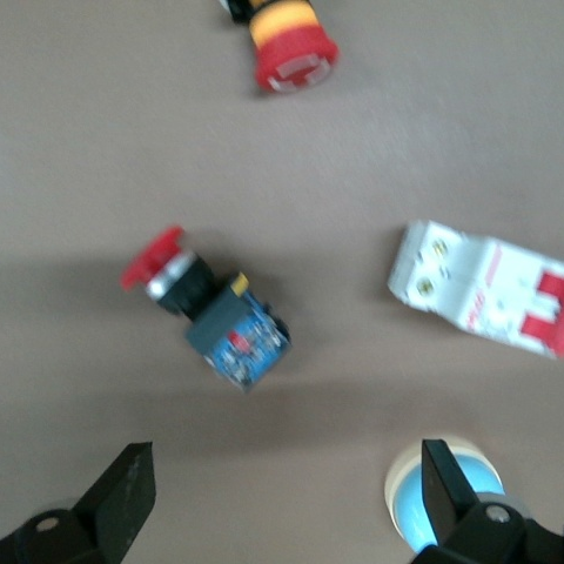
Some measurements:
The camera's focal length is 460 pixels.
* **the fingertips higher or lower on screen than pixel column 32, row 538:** higher
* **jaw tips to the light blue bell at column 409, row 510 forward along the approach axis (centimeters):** 6
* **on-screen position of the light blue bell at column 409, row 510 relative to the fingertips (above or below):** below
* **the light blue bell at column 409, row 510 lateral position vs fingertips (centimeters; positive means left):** -6
